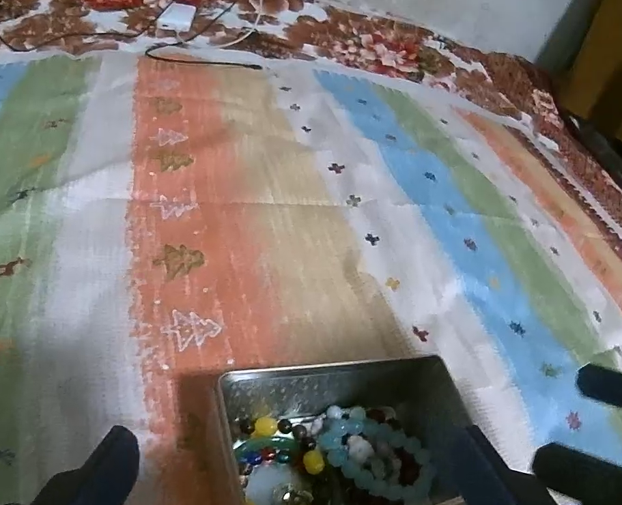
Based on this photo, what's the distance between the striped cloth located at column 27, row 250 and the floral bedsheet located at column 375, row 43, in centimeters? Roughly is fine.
91
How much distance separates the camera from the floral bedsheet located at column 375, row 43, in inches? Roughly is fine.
37
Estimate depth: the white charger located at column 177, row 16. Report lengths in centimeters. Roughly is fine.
76
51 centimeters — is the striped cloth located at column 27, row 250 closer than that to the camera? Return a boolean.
true
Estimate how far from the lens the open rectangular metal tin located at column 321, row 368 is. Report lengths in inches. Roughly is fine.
9
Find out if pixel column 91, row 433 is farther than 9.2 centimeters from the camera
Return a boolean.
true
